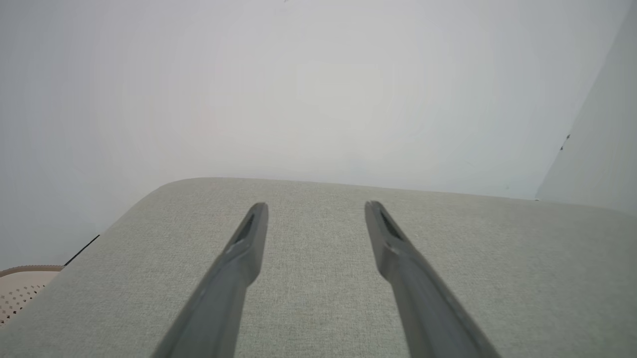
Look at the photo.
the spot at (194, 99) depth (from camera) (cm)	59
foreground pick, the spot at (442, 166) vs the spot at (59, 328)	spot at (59, 328)
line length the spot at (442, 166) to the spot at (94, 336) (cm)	77
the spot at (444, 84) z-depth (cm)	60
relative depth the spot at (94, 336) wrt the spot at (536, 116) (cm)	-44
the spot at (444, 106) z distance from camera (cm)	62
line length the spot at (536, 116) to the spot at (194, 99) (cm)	90
